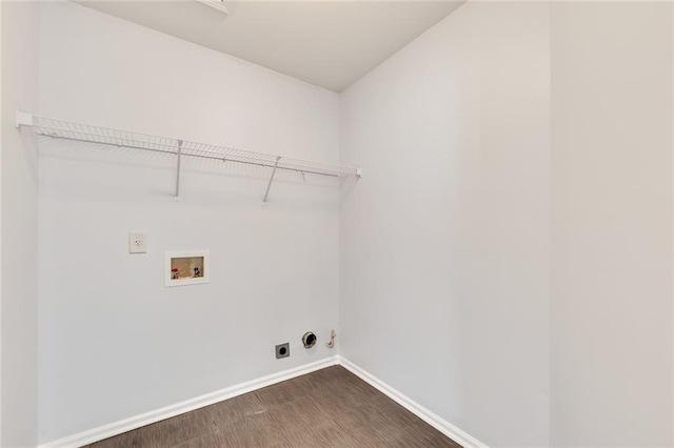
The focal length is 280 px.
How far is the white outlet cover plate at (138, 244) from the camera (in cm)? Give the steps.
Edge pixels: (137, 232), (137, 253)
Real size: about 12.6 cm
Size in the image = 253 - 232 = 21 px
Distance from the camera = focal length * real size / size in the image = 280 * 12.6 / 21 = 168.0 cm
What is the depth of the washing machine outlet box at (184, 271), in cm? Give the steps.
Edge pixels: (165, 269), (208, 269)
Real size: about 27.6 cm
Size in the image = 208 - 165 = 43 px
Distance from the camera = focal length * real size / size in the image = 280 * 27.6 / 43 = 179.7 cm
